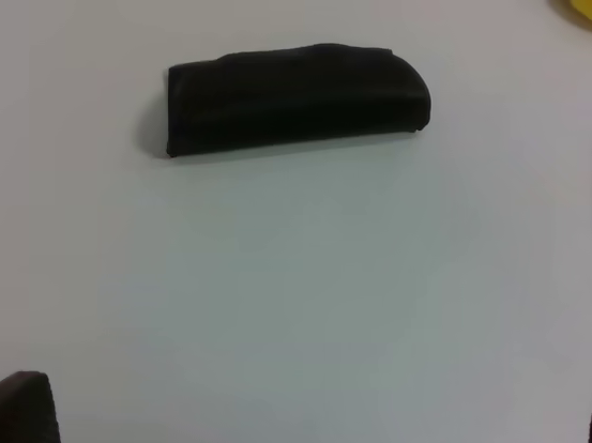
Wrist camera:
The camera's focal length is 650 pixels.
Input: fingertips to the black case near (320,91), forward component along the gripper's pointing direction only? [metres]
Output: 0.328 m
